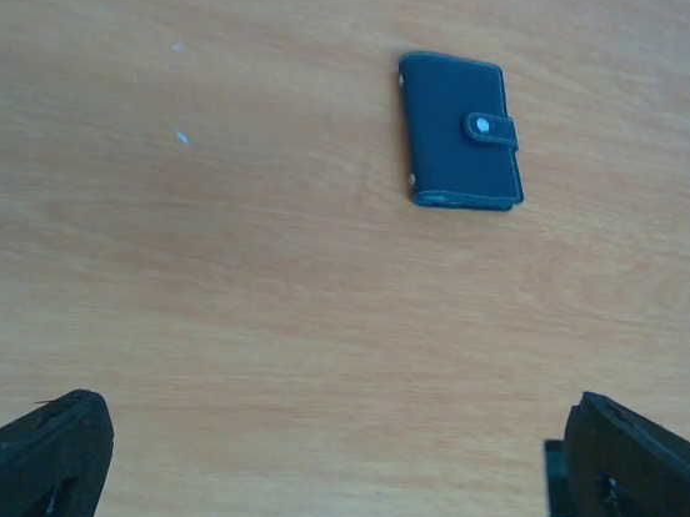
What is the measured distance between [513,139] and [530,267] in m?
0.09

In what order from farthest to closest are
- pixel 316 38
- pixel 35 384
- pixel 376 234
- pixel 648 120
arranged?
pixel 648 120 > pixel 316 38 > pixel 376 234 > pixel 35 384

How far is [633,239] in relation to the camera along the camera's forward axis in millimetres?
360

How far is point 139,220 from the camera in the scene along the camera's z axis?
25.7 centimetres

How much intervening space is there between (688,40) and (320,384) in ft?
1.51

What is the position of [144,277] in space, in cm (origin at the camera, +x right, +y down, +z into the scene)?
(-10.4, 1.0, 25.1)

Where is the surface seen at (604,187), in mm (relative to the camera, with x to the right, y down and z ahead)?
(193, -53, 366)

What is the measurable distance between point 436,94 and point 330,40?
0.08 m

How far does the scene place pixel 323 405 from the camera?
0.26 meters

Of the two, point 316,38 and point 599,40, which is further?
point 599,40

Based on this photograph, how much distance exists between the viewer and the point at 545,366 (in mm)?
309

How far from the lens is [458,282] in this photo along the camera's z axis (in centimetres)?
30.6

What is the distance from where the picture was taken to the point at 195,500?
0.759ft

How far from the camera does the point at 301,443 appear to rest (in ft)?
0.83

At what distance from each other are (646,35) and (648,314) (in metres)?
0.26

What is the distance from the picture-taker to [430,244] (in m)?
0.31

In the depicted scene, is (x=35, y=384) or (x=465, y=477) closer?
(x=35, y=384)

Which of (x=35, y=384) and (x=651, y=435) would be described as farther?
(x=35, y=384)

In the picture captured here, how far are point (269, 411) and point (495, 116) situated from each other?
0.23 metres

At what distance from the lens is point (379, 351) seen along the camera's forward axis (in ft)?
0.91

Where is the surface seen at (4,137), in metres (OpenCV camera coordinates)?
(-0.177, -0.063, 0.247)

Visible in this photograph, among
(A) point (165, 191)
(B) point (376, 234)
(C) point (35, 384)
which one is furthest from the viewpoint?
(B) point (376, 234)

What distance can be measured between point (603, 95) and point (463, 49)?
0.13 m
